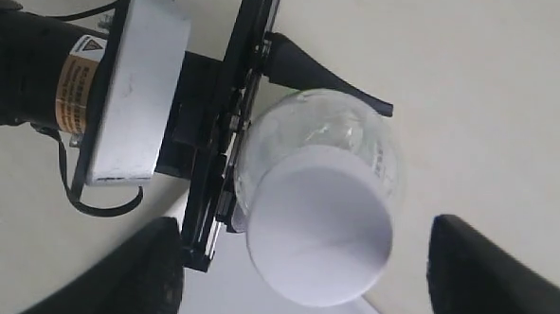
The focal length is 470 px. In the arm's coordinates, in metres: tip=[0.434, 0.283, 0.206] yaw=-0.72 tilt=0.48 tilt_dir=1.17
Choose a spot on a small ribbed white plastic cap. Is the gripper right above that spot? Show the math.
Small ribbed white plastic cap: at (318, 229)
Going straight down, the gripper lands at: (308, 250)
Gap right in the picture ≈ 0.004 m
Gap up in the picture ≈ 0.006 m
Picture right, in the arm's axes = (cos(yaw), sin(yaw)) = (cos(-0.72), sin(-0.72)) = (0.752, -0.659)
Picture up, in the arm's axes = (-sin(yaw), cos(yaw)) = (0.659, 0.752)
Move = gap right × picture right + gap up × picture up = 0.004 × (0.752, -0.659) + 0.006 × (0.659, 0.752) = (0.007, 0.002) m
Goal = tip + move = (0.434, 0.283) + (0.007, 0.002) = (0.441, 0.285) m
Length of the move = √(0.007² + 0.002²) = 0.007 m
Lined up (within 0.02 m)? 0.007 < 0.02, so yes
